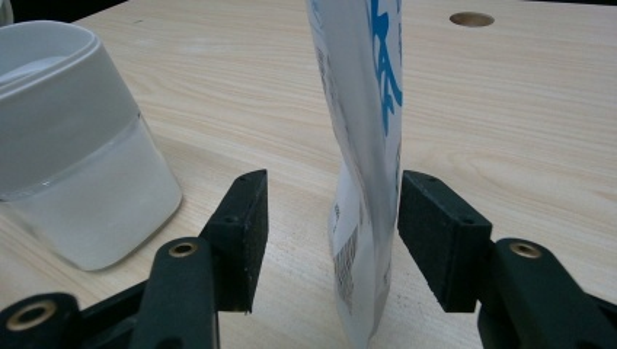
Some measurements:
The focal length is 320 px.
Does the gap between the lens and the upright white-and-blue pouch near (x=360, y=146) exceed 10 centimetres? No
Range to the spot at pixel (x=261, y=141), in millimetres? About 241 millimetres
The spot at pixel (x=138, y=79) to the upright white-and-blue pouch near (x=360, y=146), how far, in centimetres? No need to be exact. About 34 centimetres
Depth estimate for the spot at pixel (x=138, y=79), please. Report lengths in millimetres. About 331 millimetres
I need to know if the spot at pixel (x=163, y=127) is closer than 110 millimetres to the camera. No
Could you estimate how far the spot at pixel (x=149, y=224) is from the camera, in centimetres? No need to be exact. About 18 centimetres
